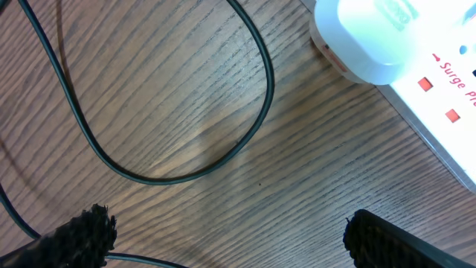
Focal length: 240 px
how far is the white adapter at pixel (396, 43) off the gripper centerline, left or right?
A: 2.5 in left
B: 2.5 in right
-> B
Please estimate how far the white adapter at pixel (396, 43) lies ahead of the gripper tips along its pointing axis.
A: 2.3 in
B: 9.3 in
C: 4.6 in
D: 1.1 in
-> D
how far is the white adapter at pixel (396, 43) off the gripper line vertically in the hand cam
A: 2.5 in up
B: 2.5 in down
-> A
